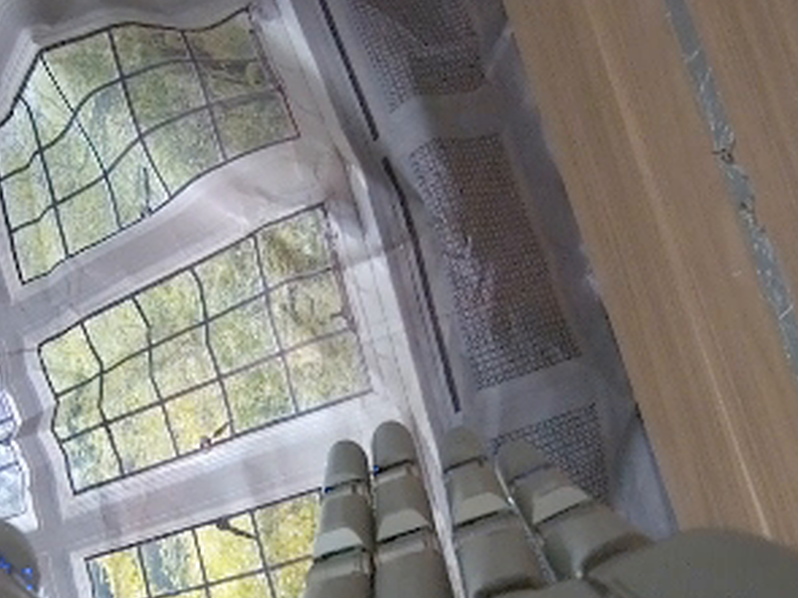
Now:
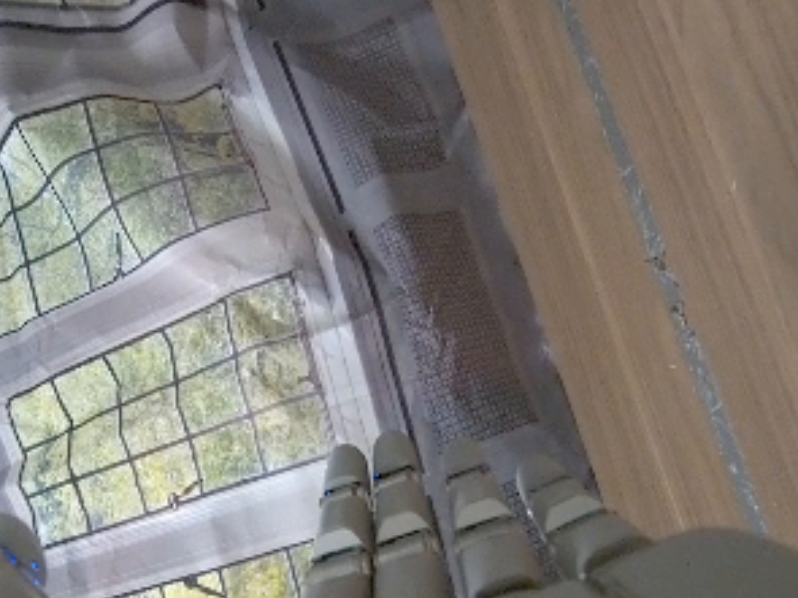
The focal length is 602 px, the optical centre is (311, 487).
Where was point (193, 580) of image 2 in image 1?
[225, 522]
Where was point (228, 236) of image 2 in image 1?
[258, 167]
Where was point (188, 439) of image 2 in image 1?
[218, 379]
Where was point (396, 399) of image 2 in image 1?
[431, 334]
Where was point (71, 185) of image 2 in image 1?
[98, 119]
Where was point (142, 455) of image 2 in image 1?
[173, 397]
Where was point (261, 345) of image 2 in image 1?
[292, 279]
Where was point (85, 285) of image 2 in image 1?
[112, 224]
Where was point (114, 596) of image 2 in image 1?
[147, 539]
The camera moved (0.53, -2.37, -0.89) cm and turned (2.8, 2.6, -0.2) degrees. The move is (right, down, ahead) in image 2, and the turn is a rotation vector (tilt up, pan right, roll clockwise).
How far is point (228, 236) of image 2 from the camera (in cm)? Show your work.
Same point in image 1: (258, 167)
Lens distortion: small, but non-square pixels can throw off triangulation
Depth ≈ 56.5 cm
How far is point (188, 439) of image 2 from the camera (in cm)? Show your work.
Same point in image 1: (218, 379)
Lens distortion: small, but non-square pixels can throw off triangulation
Depth ≈ 58.9 cm
